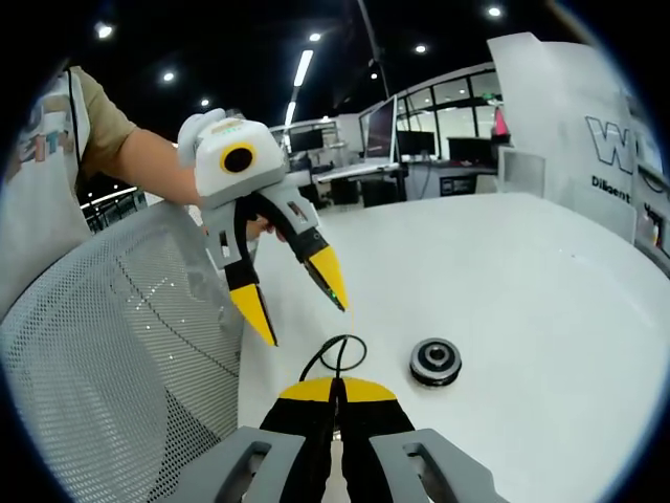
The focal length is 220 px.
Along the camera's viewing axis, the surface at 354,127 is 3.86 m out.
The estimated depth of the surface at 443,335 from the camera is 0.19 m.
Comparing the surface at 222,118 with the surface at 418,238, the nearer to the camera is the surface at 222,118.
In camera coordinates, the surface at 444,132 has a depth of 2.58 m.
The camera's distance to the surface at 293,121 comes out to 3.92 m.
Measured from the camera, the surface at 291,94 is 2.89 m away.
